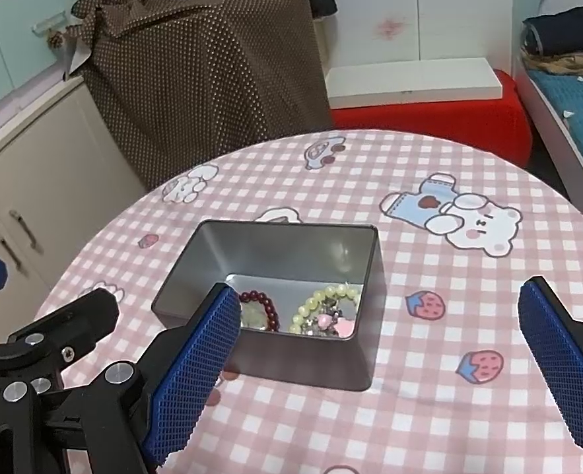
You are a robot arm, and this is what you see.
Question: how far away is the spot at pixel 556,467 from the camera in this shot
In inches, please.
Answer: 7.1 inches

Question: From this vantage point, how far off is the spot at pixel 67,24? In inches, please.
Answer: 36.0 inches

Question: Estimate the distance that separates the spot at pixel 67,24 and the spot at pixel 38,293. In inches, please.
Answer: 28.0 inches

Question: which one is more distant the spot at pixel 260,311 or the spot at pixel 291,117
Answer: The spot at pixel 291,117

Question: Distance of the spot at pixel 38,293 from camera < 20 inches? Reply YES or NO.
Answer: NO

Question: What's the depth of the spot at pixel 380,434 in this frame? In inches, please.
Answer: 9.3 inches

Question: Estimate the true distance between the spot at pixel 291,117 and the spot at pixel 260,311. In inches, please.
Answer: 33.3 inches

Question: the depth at the spot at pixel 457,84? In inches, please.
Answer: 48.7 inches

